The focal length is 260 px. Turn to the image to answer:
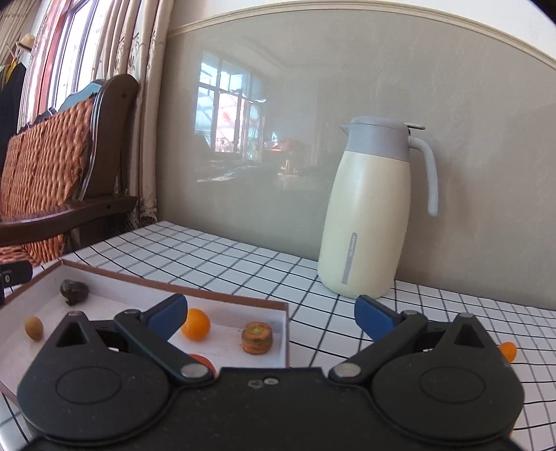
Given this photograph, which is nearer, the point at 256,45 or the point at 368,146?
the point at 368,146

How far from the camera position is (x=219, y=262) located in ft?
1.507

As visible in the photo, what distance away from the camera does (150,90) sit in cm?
55.5

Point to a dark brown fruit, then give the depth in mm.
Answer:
(74, 291), 259 mm

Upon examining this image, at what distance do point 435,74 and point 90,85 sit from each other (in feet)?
3.057

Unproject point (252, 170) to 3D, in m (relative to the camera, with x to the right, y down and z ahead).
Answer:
(-0.040, -0.142, 0.553)

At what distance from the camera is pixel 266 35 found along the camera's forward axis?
0.455 metres

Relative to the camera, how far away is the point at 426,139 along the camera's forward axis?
392 mm

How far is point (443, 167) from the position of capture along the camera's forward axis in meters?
0.390

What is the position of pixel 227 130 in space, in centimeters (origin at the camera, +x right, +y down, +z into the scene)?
(-10.0, -24.0, 55.4)

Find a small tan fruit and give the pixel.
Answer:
(34, 328)

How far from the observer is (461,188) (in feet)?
1.262

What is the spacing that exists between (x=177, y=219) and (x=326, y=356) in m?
0.548

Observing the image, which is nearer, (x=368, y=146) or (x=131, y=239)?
(x=368, y=146)

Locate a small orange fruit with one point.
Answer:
(508,350)

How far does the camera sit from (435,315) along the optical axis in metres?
0.336

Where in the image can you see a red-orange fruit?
[204,362]

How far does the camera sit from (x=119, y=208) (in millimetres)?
567

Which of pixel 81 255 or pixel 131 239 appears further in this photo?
pixel 131 239

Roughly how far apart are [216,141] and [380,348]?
1.932 ft

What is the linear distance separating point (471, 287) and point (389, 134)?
363 millimetres
